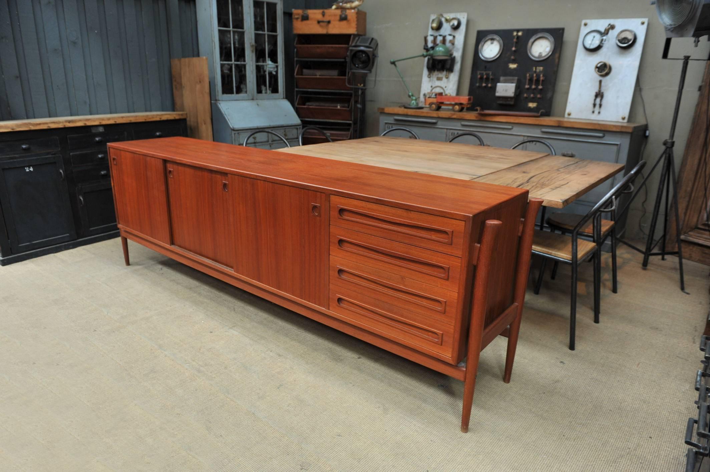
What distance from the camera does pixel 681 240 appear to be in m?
3.66

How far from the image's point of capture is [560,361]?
2.22 metres

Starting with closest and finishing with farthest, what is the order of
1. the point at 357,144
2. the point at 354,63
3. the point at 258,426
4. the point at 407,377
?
the point at 258,426
the point at 407,377
the point at 357,144
the point at 354,63

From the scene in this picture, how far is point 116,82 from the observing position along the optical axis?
4180mm

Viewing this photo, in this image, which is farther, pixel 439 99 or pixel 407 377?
pixel 439 99

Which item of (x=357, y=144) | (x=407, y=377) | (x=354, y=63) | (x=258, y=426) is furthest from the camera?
(x=354, y=63)

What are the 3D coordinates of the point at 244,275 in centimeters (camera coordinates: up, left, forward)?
(-20, 57, 236)

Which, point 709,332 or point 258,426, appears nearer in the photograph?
point 258,426

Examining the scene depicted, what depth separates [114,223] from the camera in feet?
12.5

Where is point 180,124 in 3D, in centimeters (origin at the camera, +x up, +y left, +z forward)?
(102, 158, 419)

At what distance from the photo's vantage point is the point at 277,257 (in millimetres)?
2146

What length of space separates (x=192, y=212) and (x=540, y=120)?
9.65ft

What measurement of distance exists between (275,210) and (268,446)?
3.17 ft

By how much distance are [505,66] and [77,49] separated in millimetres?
3849

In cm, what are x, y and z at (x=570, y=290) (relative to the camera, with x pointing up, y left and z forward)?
(-36, -142, 303)

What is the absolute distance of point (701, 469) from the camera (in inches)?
50.9

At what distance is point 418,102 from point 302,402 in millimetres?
3997

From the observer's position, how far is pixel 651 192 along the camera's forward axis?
4.02 m

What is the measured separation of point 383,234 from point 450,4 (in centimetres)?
405

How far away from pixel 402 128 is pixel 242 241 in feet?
7.46

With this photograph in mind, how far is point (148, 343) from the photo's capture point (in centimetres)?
227

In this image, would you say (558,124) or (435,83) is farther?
(435,83)

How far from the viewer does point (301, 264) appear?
205cm
